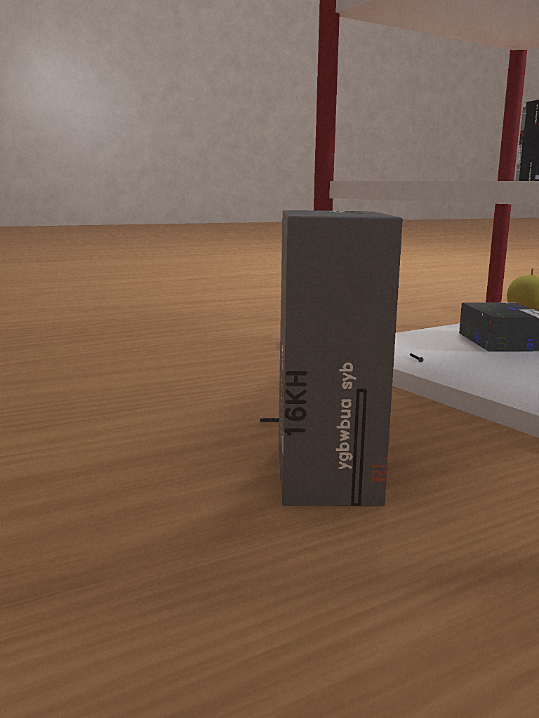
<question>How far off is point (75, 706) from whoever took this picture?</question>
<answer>~238 mm</answer>
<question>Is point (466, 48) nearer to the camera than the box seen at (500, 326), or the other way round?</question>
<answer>the box seen at (500, 326)</answer>
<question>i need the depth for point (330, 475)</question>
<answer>~385 mm</answer>
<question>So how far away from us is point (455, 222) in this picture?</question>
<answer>~3763 mm</answer>
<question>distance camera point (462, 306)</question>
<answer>~771 mm</answer>
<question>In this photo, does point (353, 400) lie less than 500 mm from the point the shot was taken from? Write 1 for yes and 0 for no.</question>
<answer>1</answer>
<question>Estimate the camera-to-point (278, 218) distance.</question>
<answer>~3576 mm</answer>
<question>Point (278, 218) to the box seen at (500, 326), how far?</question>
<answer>~2985 mm</answer>
